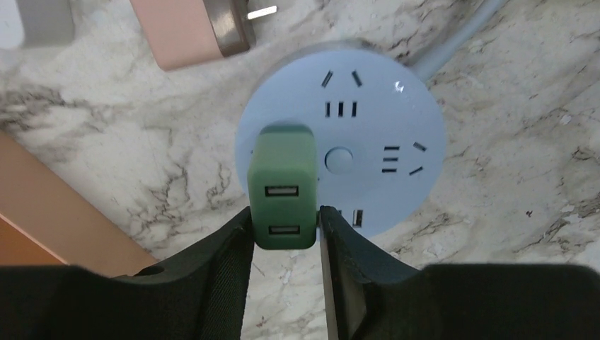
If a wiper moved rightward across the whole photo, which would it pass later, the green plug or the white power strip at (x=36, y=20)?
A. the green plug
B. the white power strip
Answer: A
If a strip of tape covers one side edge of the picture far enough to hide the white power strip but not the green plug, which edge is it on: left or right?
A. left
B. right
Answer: A
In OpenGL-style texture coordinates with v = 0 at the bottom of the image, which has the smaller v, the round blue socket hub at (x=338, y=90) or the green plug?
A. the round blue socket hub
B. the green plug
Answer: B
